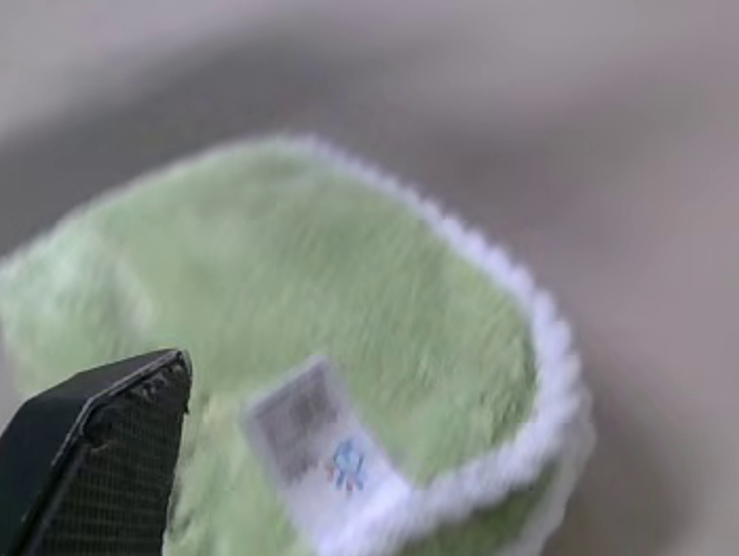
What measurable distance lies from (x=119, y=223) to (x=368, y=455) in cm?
10.5

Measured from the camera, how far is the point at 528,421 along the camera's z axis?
0.163m

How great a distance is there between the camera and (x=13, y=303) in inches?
8.95

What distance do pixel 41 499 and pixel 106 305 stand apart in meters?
0.153

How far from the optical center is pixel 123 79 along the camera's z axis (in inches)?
13.15

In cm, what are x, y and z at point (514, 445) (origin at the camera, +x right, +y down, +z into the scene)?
(2.8, 3.2, 15.9)

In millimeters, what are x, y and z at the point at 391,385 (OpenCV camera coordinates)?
(5, 24, 181)

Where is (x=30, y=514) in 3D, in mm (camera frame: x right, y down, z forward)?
(-26, 18, 64)

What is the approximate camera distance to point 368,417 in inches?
6.95

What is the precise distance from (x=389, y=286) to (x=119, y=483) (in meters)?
0.126

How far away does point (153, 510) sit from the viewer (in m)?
0.090

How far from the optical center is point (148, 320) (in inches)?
8.06

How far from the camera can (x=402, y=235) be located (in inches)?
8.33

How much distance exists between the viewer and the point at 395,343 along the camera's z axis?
0.188 meters

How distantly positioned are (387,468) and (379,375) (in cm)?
2.3

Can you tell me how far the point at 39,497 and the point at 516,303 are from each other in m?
0.134

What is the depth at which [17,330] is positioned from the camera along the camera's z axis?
0.726 ft
